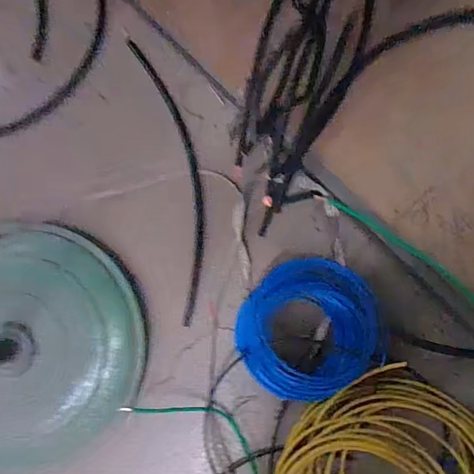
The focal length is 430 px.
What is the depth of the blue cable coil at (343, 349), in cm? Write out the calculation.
Endpoints: (234, 333), (385, 333)
Physical size ≈ 23.9 cm
Size in the image = 385 − 234 = 151 px
Distance from the camera = focal length × physical size ÷ size in the image = 430 × 23.9 ÷ 151 = 68.1 cm
